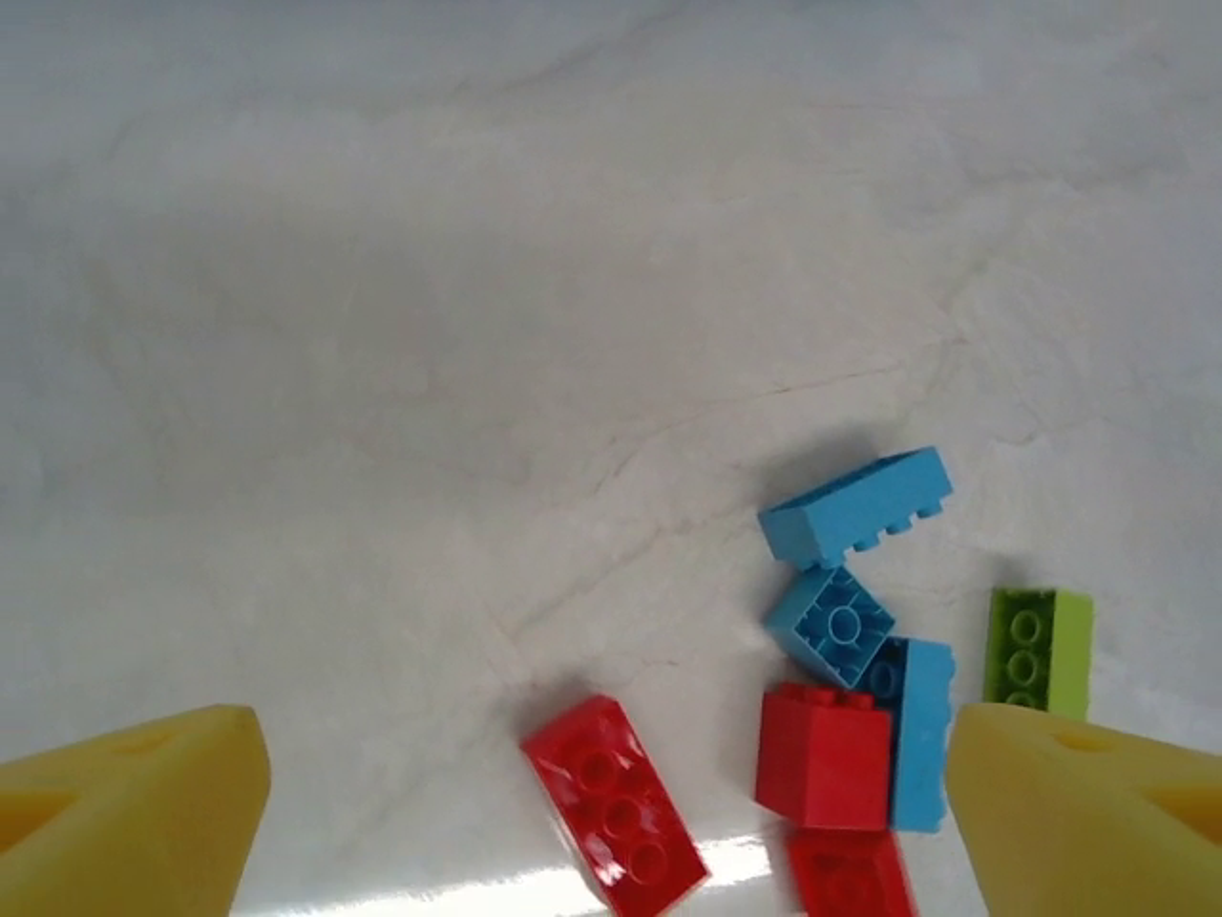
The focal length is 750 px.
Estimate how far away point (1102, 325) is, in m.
0.360
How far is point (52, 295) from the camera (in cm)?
22.0
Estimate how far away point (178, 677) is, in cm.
21.5
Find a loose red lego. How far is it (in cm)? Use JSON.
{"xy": [615, 820], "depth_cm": 22.8}
